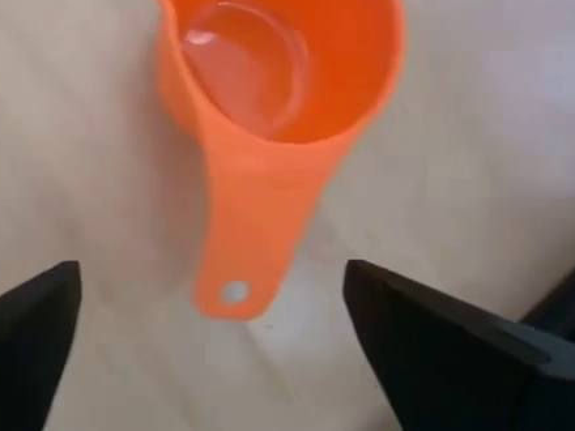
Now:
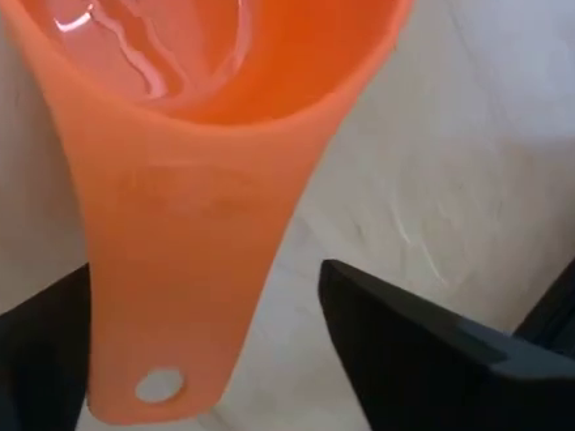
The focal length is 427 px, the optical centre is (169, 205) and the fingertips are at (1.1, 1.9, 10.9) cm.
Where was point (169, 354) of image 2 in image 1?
[242, 272]
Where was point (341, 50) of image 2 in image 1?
[350, 106]
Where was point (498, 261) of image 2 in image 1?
[490, 279]
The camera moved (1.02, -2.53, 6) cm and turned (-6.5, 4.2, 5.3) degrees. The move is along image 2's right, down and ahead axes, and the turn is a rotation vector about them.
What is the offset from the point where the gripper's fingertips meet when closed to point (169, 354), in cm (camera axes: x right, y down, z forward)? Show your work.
Same point in image 1: (242, 272)
Lens distortion: small
Without the rotation = (242, 272) rotated by (6.5, -4.2, -5.3) degrees = (213, 217)
Shift in y = 217 − 354 = -137 px
Pixels from centre = 217 − 205 = 12 px
Depth = (focal length × move down − pixels from centre × move ahead) ÷ shift = (427 × (-2.53) − 12 × 6) ÷ (-137) = (-1080.31 − 72) ÷ (-137) = -1152.31 ÷ (-137) = 8.4 cm
Right of the camera = (x − centre x) × depth ÷ focal length = (169 − 169) × 8.4 ÷ 427 = 0.0 cm
Down from the camera = (y − centre y) × depth ÷ focal length = (354 − 205) × 8.4 ÷ 427 = 2.9 cm
Offset = (right, down, depth) − fingertips = (0.0, 2.9, 8.4) − (1.1, 1.9, 10.9) = (-1.1, 1.0, -2.5) cm
Would closing now pinch that exact spot? maybe
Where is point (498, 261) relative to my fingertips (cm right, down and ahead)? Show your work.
Same point in image 1: (490, 279)
Lens distortion: small
Without the rotation = (490, 279) rotated by (6.5, -4.2, -5.3) degrees = (444, 201)
Shift in y = 201 − 261 = -60 px
Pixels from centre = 201 − 205 = -4 px
Depth = (focal length × move down − pixels from centre × move ahead) ÷ shift = (427 × (-2.53) − (-4) × 6) ÷ (-60) = (-1080.31 − (-24)) ÷ (-60) = -1056.31 ÷ (-60) = 17.6 cm
Right of the camera ≈ 13.7 cm
Down from the camera ≈ 2.4 cm
Offset = (right, down, depth) − fingertips = (13.7, 2.4, 17.6) − (1.1, 1.9, 10.9) = (12.6, 0.5, 6.7) cm
Would closing now pinch that exact spot? no
